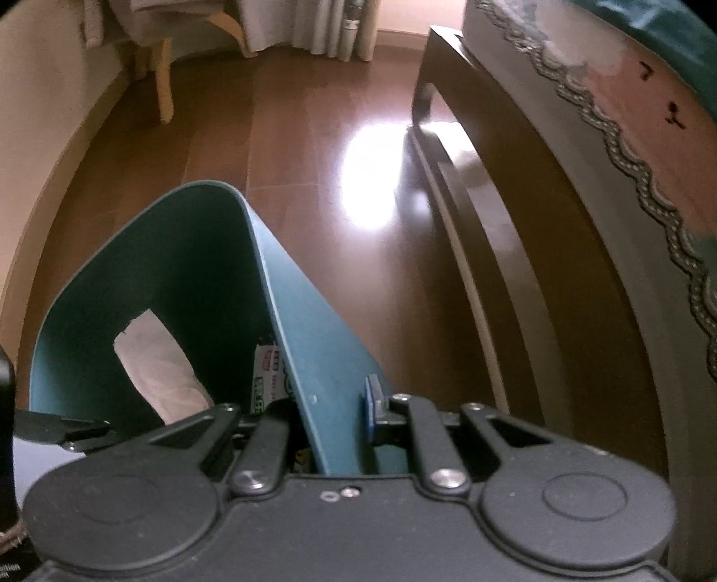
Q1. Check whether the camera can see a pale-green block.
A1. no

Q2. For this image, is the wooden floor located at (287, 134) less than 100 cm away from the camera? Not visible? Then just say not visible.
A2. yes

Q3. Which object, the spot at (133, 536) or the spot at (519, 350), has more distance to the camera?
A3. the spot at (519, 350)

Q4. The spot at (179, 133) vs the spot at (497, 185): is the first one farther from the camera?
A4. yes

